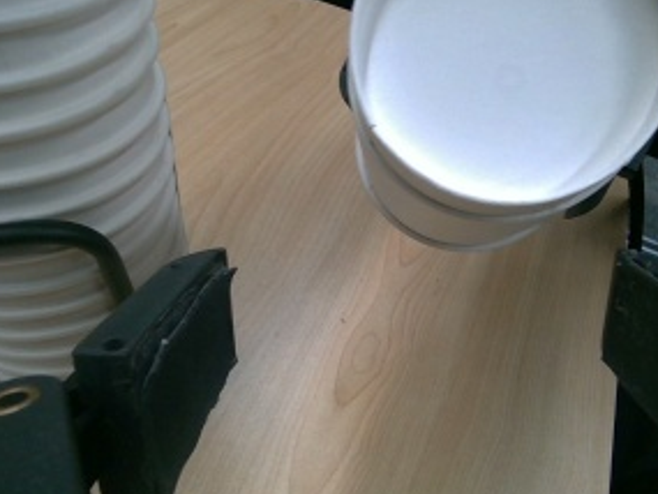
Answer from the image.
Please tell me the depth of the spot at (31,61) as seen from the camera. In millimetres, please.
110 millimetres
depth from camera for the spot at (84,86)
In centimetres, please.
12.1 centimetres
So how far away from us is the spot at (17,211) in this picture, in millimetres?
130 millimetres
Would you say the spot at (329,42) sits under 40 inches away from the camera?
Yep
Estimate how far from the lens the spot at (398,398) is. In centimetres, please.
24.5 centimetres
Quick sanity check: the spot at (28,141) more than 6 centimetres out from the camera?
Yep
